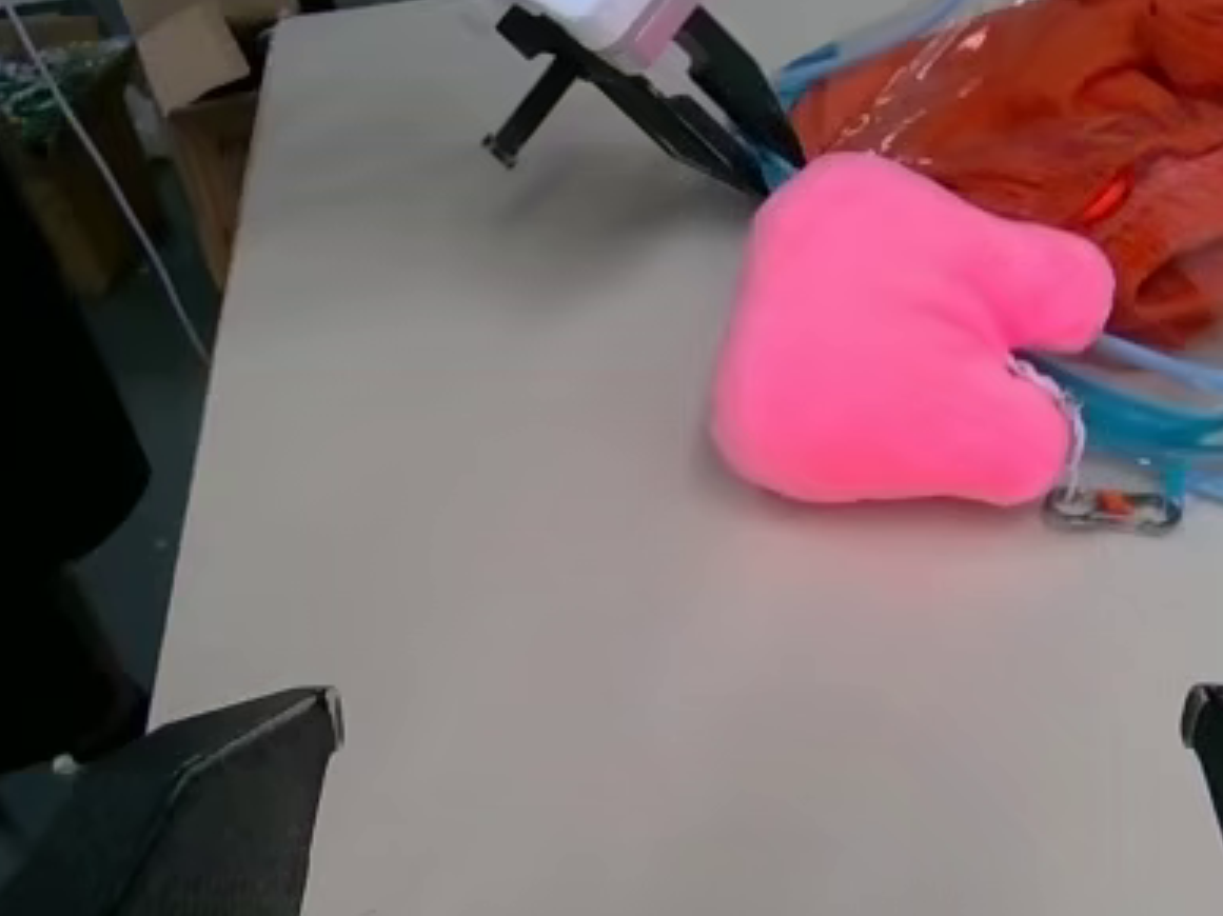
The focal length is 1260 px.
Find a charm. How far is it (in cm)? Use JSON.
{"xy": [905, 339], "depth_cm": 29.6}
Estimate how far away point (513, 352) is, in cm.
40.5
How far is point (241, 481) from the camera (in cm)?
37.9
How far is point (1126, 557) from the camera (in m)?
0.313
